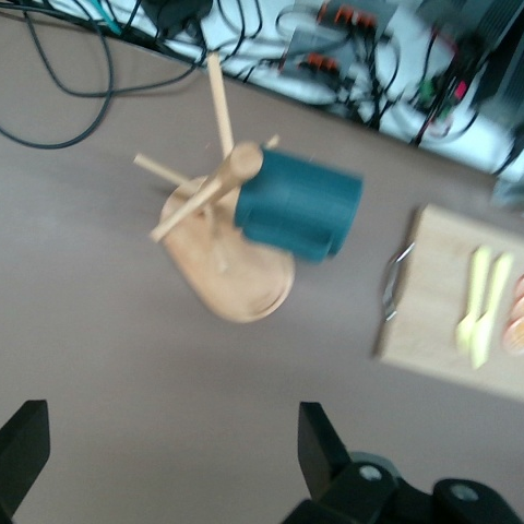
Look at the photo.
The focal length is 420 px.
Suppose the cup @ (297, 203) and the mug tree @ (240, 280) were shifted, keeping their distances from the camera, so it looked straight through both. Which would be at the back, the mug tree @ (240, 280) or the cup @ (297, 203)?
The mug tree
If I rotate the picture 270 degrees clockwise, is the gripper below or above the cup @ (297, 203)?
Below
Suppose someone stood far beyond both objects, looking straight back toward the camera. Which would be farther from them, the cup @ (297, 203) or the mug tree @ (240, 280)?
The cup
